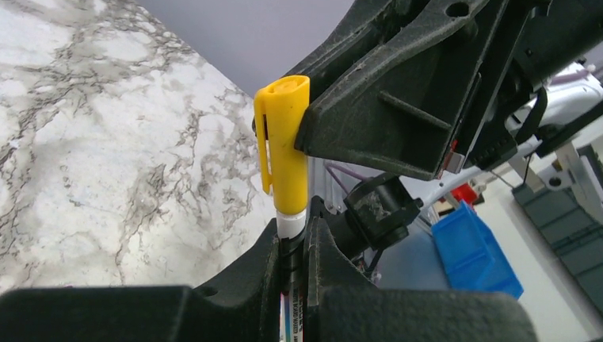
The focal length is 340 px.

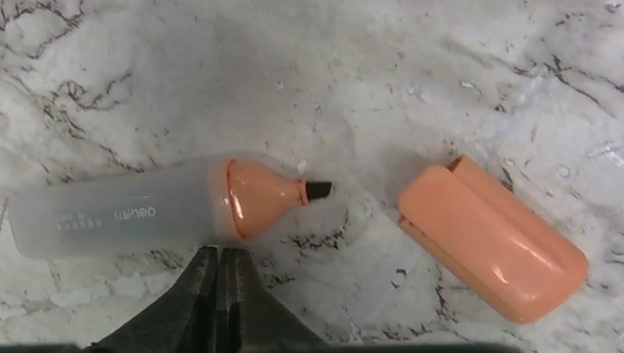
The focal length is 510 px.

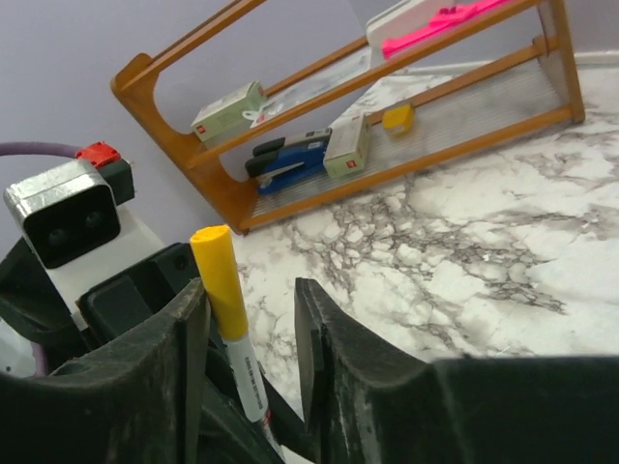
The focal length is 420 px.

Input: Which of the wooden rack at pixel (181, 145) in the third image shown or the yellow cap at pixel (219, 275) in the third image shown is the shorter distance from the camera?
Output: The yellow cap
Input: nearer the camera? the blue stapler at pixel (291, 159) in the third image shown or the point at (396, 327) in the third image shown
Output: The point at (396, 327) in the third image shown
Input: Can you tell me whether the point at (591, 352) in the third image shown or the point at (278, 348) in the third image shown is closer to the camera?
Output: The point at (591, 352) in the third image shown
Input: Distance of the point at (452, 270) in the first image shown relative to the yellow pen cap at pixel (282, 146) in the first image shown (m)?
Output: ~0.816 meters
